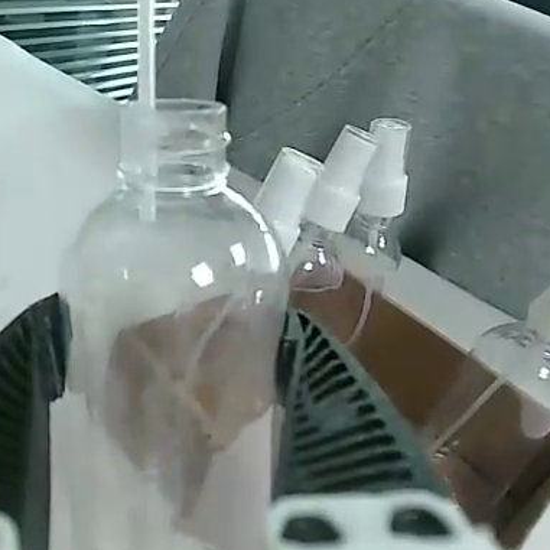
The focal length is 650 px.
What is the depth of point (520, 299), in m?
0.47
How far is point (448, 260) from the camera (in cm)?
49.8
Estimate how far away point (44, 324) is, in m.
0.12
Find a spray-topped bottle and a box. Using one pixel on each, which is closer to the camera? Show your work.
Spray-topped bottle: pixel (313, 262), depth ≈ 28.6 cm
Box: pixel (413, 363), depth ≈ 33.7 cm
Comparison: 28.6 < 33.7
Answer: spray-topped bottle
